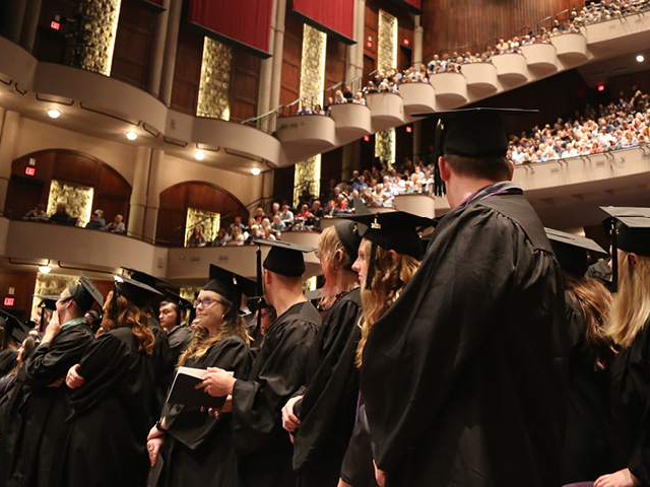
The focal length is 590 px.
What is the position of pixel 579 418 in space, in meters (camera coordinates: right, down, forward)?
(1.05, 0.73, 2.44)

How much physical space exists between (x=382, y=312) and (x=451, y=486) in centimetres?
80

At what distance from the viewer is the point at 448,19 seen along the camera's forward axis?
24.3m

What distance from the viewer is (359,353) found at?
234 cm

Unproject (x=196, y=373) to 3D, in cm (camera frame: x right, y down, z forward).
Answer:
(-67, 69, 313)

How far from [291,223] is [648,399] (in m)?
14.0

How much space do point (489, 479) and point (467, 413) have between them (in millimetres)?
166

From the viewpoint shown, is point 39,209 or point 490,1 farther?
point 490,1

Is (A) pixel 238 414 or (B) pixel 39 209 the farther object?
(B) pixel 39 209

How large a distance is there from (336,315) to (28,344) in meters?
3.47

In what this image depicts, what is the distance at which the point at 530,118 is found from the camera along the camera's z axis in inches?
880

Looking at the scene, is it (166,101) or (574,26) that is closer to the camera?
(166,101)

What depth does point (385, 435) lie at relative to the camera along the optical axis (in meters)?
1.62

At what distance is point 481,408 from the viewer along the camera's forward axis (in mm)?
1549

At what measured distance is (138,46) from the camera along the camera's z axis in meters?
17.2

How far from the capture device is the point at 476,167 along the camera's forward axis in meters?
1.89

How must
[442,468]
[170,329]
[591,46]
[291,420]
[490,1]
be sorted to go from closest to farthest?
[442,468]
[291,420]
[170,329]
[591,46]
[490,1]

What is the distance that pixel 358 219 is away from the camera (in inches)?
99.3

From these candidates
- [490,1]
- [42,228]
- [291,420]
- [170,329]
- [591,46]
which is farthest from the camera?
[490,1]

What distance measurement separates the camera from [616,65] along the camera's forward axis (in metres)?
21.5

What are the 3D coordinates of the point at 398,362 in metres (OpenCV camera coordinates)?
(0.20, 0.33, 1.61)

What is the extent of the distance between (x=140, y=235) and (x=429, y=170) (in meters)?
8.76

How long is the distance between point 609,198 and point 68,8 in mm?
16021
